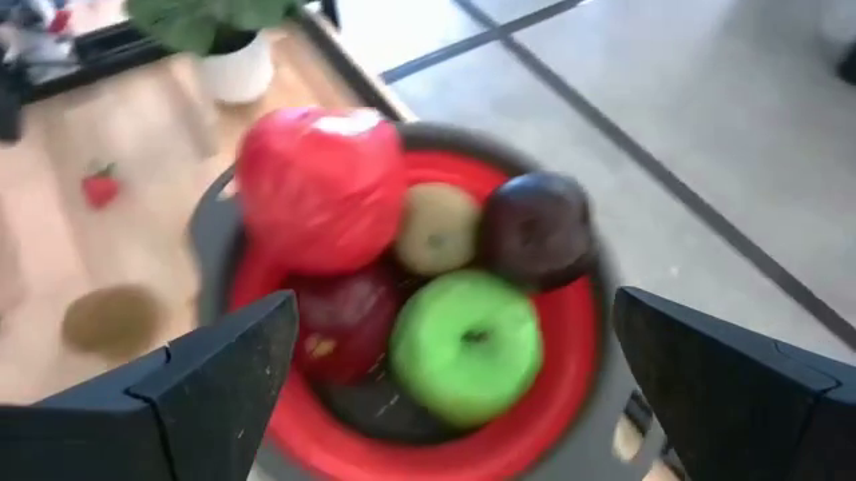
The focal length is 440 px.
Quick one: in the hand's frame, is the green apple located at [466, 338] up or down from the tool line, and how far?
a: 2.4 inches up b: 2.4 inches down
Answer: b
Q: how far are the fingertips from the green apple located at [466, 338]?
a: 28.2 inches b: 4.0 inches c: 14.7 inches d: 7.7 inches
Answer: b
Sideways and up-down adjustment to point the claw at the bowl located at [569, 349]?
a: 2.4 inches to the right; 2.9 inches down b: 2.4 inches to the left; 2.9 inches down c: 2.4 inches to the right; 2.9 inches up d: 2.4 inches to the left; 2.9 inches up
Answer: a
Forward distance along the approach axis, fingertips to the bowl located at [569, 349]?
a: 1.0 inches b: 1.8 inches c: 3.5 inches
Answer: c
